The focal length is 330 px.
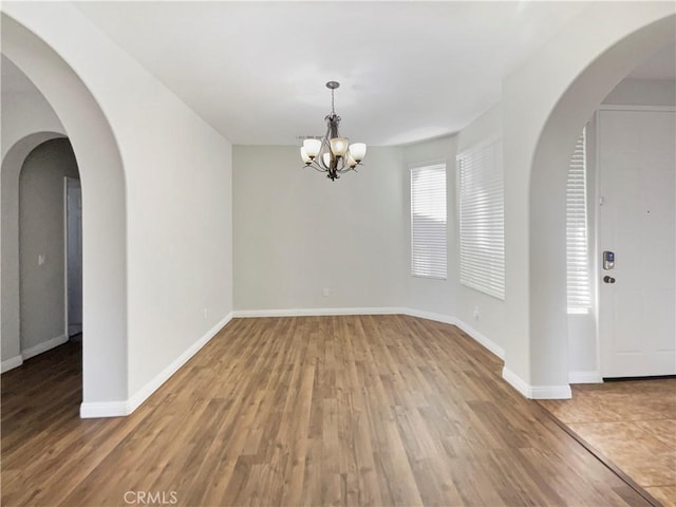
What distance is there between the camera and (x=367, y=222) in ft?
18.4

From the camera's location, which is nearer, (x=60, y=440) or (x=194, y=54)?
(x=60, y=440)

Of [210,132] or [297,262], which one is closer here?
[210,132]

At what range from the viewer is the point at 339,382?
9.87 ft

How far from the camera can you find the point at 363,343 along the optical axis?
13.5 feet

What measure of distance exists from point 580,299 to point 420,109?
8.40ft

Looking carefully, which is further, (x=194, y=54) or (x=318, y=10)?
(x=194, y=54)

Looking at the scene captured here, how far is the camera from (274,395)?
109 inches

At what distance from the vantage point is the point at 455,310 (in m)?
4.91

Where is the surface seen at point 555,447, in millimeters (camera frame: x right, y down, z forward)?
(1375, 1228, 2096)

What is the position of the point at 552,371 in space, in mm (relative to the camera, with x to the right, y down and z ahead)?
(1768, 969, 2721)

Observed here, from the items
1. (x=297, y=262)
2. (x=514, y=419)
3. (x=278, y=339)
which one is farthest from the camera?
(x=297, y=262)

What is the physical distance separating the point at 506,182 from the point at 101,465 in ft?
12.0

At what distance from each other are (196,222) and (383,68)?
2666 mm

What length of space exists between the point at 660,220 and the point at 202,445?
4215 mm

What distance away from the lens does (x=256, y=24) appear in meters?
2.22

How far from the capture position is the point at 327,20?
7.18ft

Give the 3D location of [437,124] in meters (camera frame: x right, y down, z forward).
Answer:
(1.31, -1.70, 4.35)

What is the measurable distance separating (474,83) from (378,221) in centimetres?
272

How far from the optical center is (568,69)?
2.24 m

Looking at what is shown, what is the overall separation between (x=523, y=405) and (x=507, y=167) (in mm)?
2005

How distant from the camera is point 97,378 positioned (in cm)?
250

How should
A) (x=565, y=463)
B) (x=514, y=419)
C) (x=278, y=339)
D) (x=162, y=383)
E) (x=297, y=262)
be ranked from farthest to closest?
(x=297, y=262) > (x=278, y=339) > (x=162, y=383) > (x=514, y=419) > (x=565, y=463)
